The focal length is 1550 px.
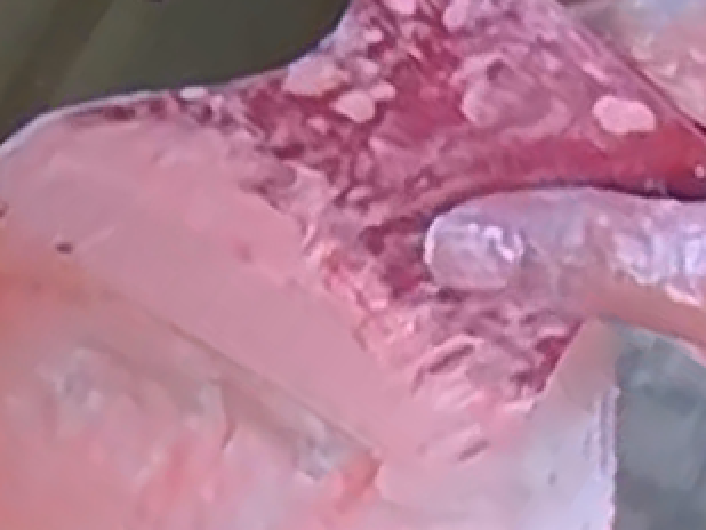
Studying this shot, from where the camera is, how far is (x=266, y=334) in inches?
11.88

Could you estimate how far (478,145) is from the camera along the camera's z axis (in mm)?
262

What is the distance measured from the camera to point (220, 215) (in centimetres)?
27.7

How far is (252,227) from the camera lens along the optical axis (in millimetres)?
279

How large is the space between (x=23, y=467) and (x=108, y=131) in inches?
4.43

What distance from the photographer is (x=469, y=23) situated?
23.9 centimetres

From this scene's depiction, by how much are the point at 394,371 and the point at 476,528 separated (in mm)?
68

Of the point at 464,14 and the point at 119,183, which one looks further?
the point at 119,183

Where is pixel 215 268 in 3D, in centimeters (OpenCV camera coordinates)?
(-2.5, 0.1, 28.7)

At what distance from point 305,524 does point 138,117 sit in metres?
0.127

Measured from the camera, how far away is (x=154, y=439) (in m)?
0.349

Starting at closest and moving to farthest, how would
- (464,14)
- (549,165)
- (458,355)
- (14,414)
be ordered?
(464,14) → (549,165) → (458,355) → (14,414)

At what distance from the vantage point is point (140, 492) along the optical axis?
350 millimetres

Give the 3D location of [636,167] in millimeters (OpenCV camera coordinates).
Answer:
(49, -17, 264)

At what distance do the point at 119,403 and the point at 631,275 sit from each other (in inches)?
5.42

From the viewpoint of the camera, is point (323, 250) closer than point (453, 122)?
No

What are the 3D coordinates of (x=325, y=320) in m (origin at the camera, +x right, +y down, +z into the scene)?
(-0.005, 0.011, 0.297)

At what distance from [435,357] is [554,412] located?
6.3cm

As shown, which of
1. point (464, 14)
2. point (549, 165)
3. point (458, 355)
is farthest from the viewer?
point (458, 355)

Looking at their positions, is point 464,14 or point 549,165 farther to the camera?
point 549,165

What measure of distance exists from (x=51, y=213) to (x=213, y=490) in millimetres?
99

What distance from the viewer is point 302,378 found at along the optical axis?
1.027ft

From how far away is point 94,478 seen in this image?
34.9cm
